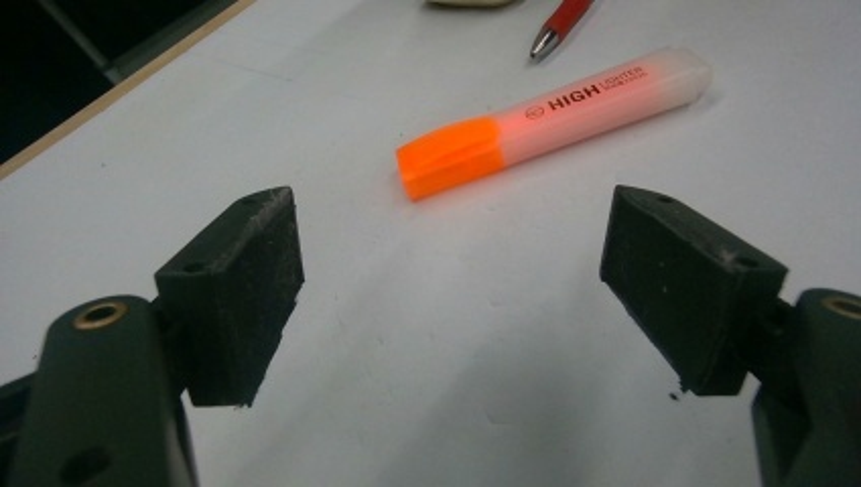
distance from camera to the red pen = 20.8 centimetres
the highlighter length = 12.0 centimetres
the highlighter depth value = 16.1 centimetres
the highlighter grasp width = 2.1 centimetres
